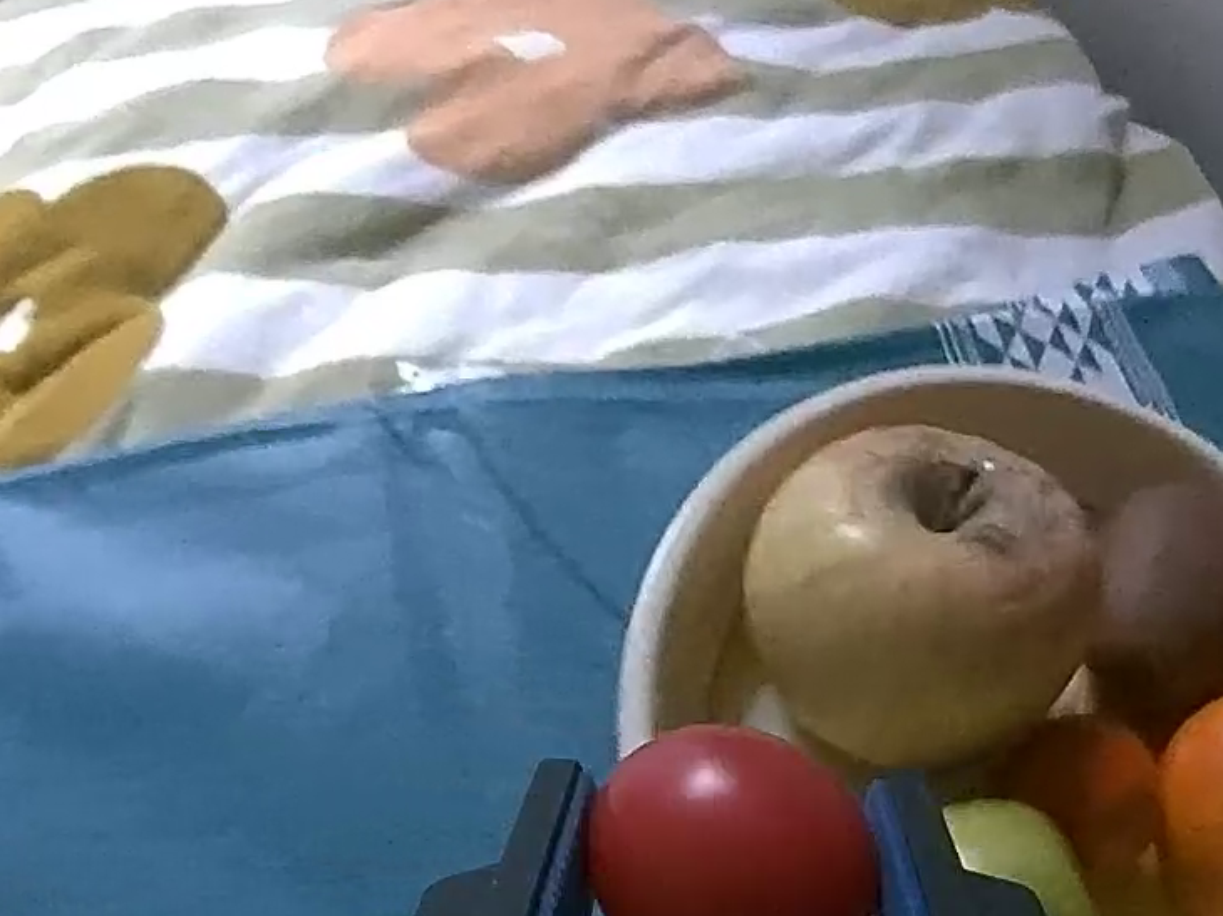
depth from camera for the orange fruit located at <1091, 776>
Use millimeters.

Estimated at 193 mm.

